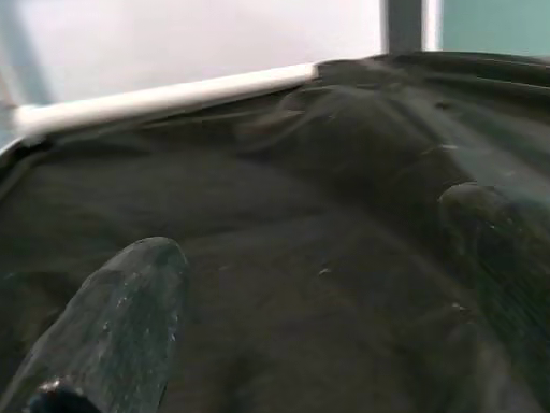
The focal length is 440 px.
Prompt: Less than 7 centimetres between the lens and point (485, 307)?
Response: no

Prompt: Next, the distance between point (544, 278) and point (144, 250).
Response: Looks like 7.1 centimetres.

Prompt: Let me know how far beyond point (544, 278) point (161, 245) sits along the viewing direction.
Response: Estimated 2.6 centimetres.

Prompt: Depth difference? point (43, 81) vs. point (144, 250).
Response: My estimate is 46.7 centimetres.

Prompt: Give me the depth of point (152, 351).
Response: It's about 7.7 centimetres away.

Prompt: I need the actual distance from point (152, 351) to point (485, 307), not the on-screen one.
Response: Best guess: 6.3 centimetres.

